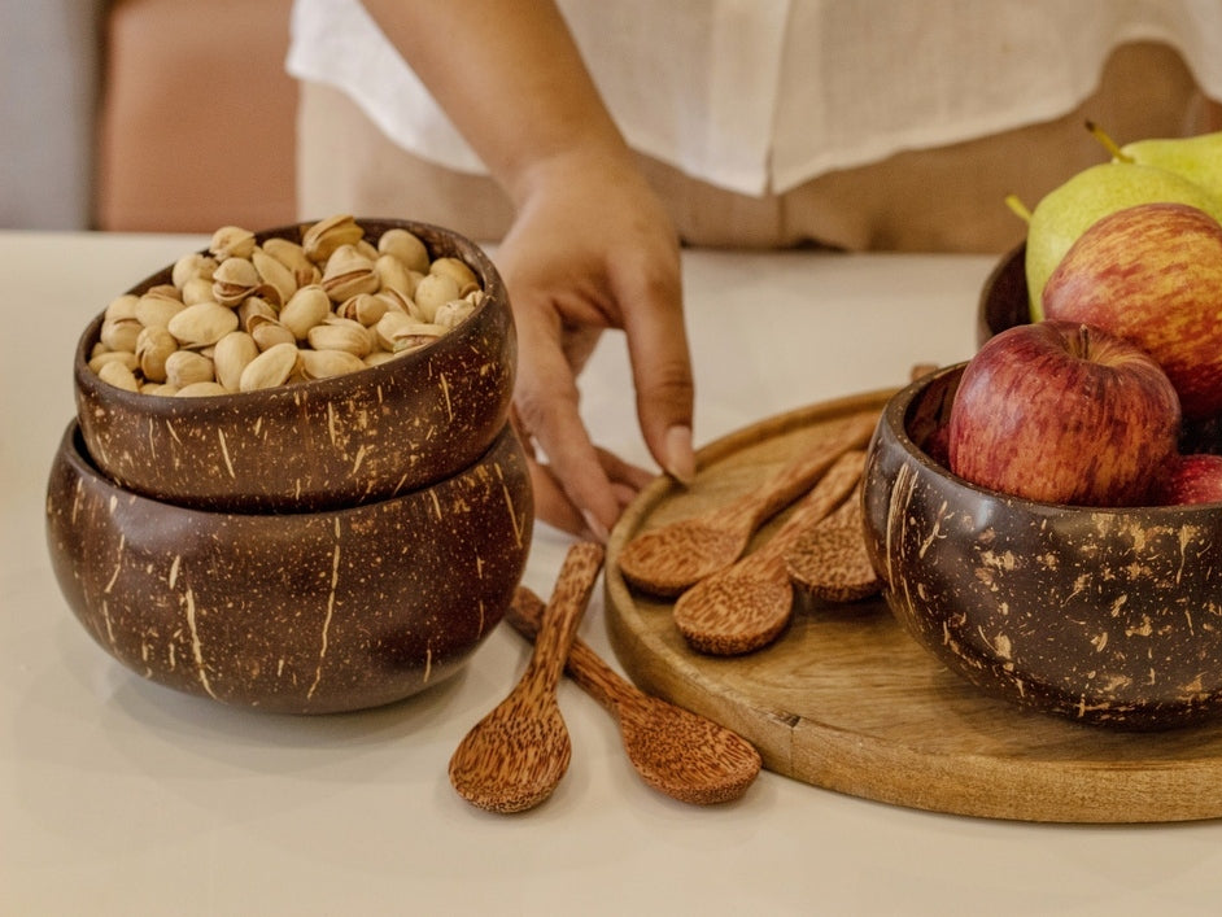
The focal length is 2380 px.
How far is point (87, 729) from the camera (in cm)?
72.9
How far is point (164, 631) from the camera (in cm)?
68.3
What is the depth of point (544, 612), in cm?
79.0
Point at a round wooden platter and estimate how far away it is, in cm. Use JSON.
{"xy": [989, 755], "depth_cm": 68.4}
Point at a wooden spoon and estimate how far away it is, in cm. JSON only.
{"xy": [529, 707], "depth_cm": 72.6}
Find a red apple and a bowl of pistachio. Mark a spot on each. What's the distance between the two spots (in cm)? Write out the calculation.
Red apple: at (1063, 416), depth ≈ 66.0 cm
Bowl of pistachio: at (300, 366), depth ≈ 68.0 cm
Gap across the image ≈ 21.7 cm
Depth gap = 68.0 - 66.0 = 2.0 cm
Distance = √(gap across the image² + depth gap²) = √(21.7² + 2.0²) = 21.8 cm
